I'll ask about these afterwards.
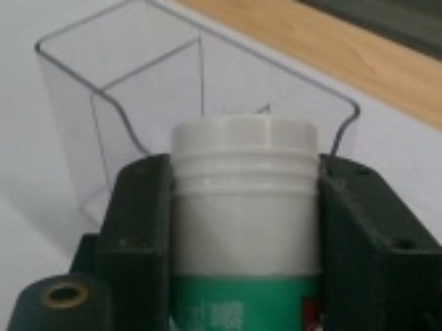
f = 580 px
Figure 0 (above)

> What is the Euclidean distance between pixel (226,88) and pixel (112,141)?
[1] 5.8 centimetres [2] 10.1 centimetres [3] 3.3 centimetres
[1]
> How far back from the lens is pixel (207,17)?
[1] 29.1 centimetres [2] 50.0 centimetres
[2]
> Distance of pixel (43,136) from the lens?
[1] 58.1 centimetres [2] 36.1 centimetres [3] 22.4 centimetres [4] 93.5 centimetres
[2]
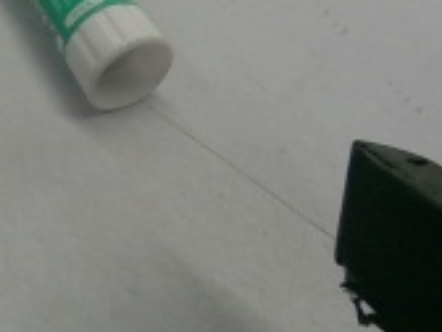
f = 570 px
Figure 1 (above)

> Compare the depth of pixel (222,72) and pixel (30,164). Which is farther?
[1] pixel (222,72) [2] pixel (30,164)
[1]
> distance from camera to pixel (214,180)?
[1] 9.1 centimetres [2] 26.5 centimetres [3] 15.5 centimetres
[3]
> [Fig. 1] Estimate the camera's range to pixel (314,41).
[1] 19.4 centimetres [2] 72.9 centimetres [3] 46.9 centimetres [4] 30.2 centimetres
[1]
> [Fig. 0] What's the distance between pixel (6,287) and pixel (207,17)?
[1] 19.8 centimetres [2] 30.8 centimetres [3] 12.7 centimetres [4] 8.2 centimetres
[2]
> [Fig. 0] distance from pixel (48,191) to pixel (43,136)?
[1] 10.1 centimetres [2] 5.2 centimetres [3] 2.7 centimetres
[2]
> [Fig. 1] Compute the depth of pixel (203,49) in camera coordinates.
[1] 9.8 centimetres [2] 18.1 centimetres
[2]
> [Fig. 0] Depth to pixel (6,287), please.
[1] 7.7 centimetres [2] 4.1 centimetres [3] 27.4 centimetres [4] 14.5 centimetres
[3]
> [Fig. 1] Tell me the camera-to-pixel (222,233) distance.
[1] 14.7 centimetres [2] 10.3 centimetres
[1]
